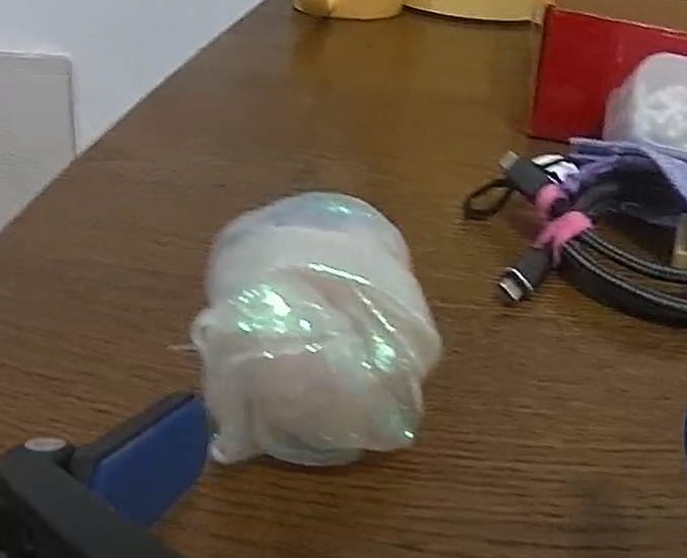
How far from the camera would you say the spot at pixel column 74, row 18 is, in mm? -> That's 944 mm.
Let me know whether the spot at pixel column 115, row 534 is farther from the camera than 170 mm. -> No.
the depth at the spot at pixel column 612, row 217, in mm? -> Close to 316 mm.
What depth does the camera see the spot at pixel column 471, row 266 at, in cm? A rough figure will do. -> Roughly 28 cm from the viewpoint.
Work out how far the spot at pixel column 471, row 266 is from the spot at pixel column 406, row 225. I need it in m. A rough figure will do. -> Approximately 0.04 m.
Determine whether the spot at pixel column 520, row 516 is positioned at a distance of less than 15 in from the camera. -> Yes.
